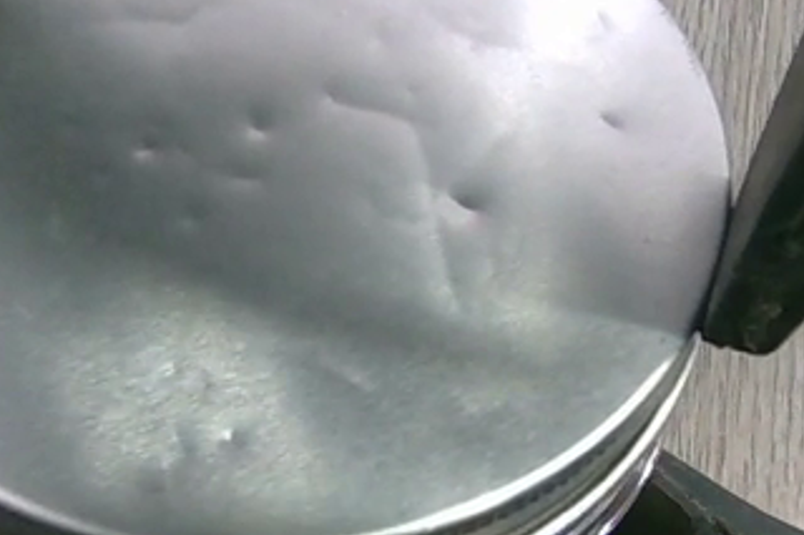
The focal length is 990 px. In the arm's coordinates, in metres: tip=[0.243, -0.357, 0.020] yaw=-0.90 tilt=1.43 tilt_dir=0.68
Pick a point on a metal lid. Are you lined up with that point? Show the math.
Metal lid: pixel (265, 204)
Spot straight below the gripper: (347, 457)
Error right in the picture ≈ -0.002 m
Error up in the picture ≈ -0.010 m (measured in the arm's xy plane; from this camera angle, the point appears above the landing spot)
Picture right, in the arm's axes = (cos(yaw), sin(yaw)) = (cos(-0.90), sin(-0.90)) = (0.622, -0.783)
Picture up, in the arm's axes = (-sin(yaw), cos(yaw)) = (0.783, 0.622)
Move = error right × picture right + error up × picture up = -0.002 × (0.622, -0.783) + (-0.010) × (0.783, 0.622) = (-0.009, -0.005) m
New position = tip + move = (0.243, -0.357) + (-0.009, -0.005) = (0.234, -0.362) m
Length of the move = √((-0.009)² + (-0.005)²) = 0.010 m
Lined up (within 0.02 m)? 0.010 < 0.02, so yes
